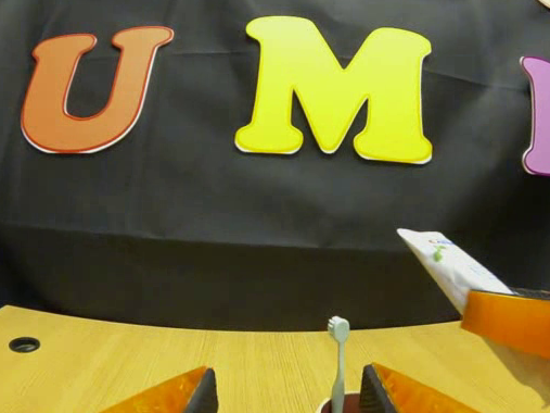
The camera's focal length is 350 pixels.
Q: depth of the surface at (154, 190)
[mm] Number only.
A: 496
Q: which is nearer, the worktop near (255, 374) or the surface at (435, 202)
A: worktop near (255, 374)
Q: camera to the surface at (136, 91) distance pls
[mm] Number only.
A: 501
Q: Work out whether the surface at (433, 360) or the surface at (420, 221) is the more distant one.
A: surface at (420, 221)
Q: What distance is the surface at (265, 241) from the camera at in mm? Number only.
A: 504
